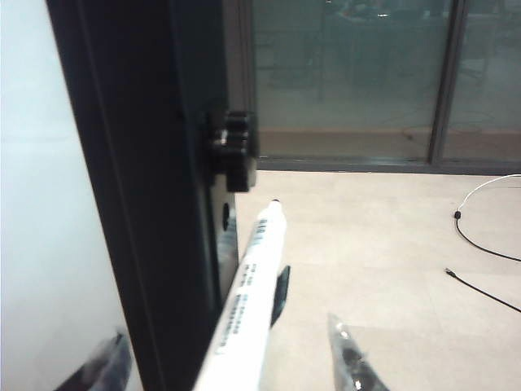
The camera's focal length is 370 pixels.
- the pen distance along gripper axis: 1.3 cm.
